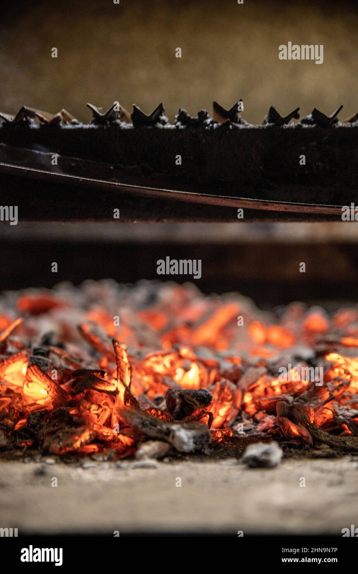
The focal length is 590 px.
The burning charcoal near (168, 430) sits 0.423 meters from the camera.
The camera is separated from point (187, 449) by 0.418 meters.
distance from the burning charcoal near (168, 430) to the white ash near (263, 455) is roughly 0.070 meters
The camera is separated from the pointed metal tooth near (322, 117) by 0.433 meters.
Seen from the camera, the white ash near (263, 455) lies at a depth of 0.399 meters.
From where the picture was taken, point (8, 205) is about 0.470 meters away.
